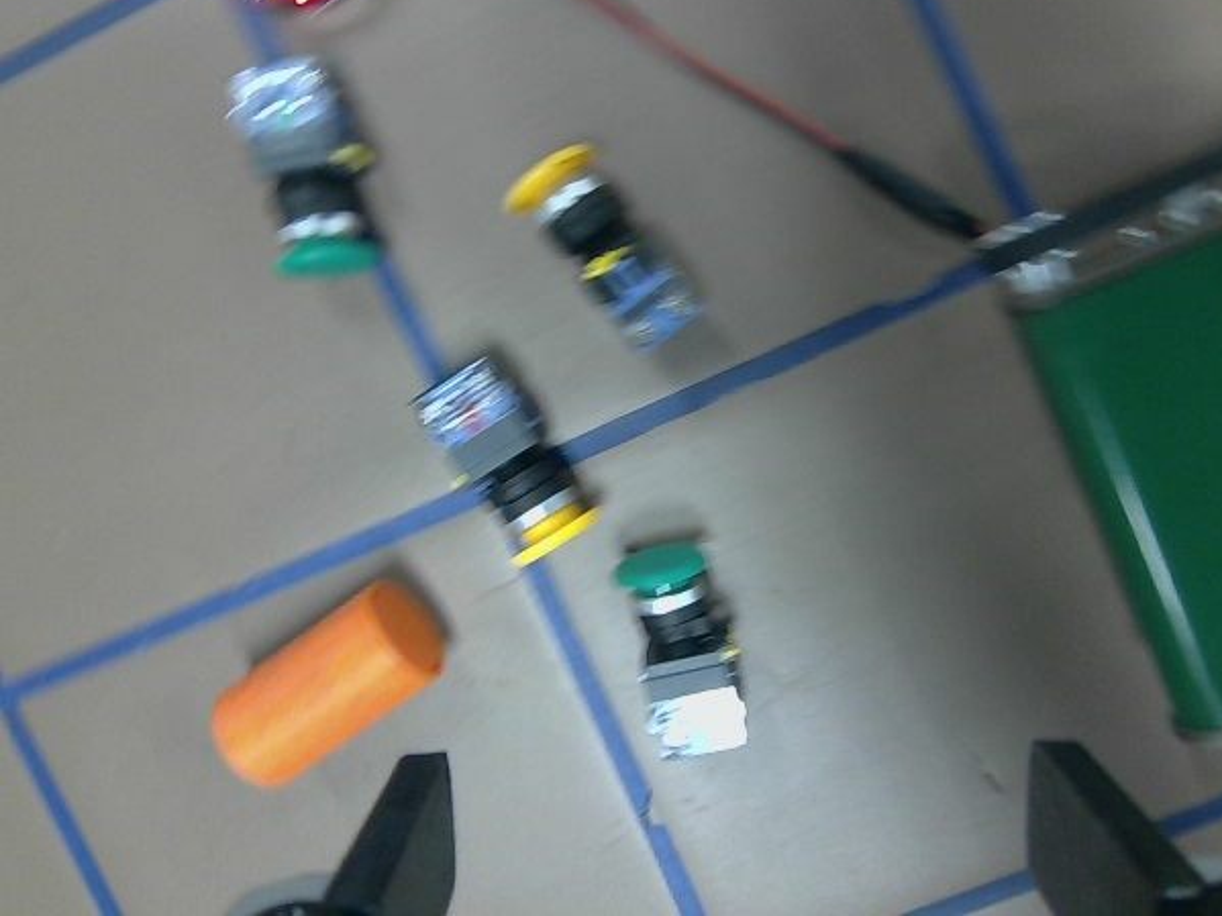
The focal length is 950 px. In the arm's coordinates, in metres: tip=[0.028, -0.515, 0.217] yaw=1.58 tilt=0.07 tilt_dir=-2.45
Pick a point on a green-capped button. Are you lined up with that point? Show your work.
Green-capped button: pixel (659, 570)
Spot straight below the gripper: (720, 538)
Gap right in the picture ≈ -0.023 m
Gap up in the picture ≈ -0.007 m
Picture right, in the arm's axes = (cos(yaw), sin(yaw)) = (cos(1.58), sin(1.58)) = (-0.009, 1.000)
Picture up, in the arm's axes = (-sin(yaw), cos(yaw)) = (-1.000, -0.009)
Move = gap right × picture right + gap up × picture up = -0.023 × (-0.009, 1.000) + (-0.007) × (-1.000, -0.009) = (0.007, -0.023) m
New position = tip + move = (0.028, -0.515) + (0.007, -0.023) = (0.035, -0.538) m
Length of the move = √(0.007² + (-0.023)²) = 0.024 m
Lined up (within 0.02 m)? 0.024 ≥ 0.02, so no
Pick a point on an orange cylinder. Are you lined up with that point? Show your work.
Orange cylinder: pixel (374, 651)
Spot straight below the gripper: (720, 538)
Gap right in the picture ≈ -0.129 m
Gap up in the picture ≈ -0.033 m
Picture right, in the arm's axes = (cos(yaw), sin(yaw)) = (cos(1.58), sin(1.58)) = (-0.009, 1.000)
Picture up, in the arm's axes = (-sin(yaw), cos(yaw)) = (-1.000, -0.009)
Move = gap right × picture right + gap up × picture up = -0.129 × (-0.009, 1.000) + (-0.033) × (-1.000, -0.009) = (0.034, -0.129) m
New position = tip + move = (0.028, -0.515) + (0.034, -0.129) = (0.062, -0.644) m
Length of the move = √(0.034² + (-0.129)²) = 0.133 m
Lined up (within 0.02 m)? 0.133 ≥ 0.02, so no
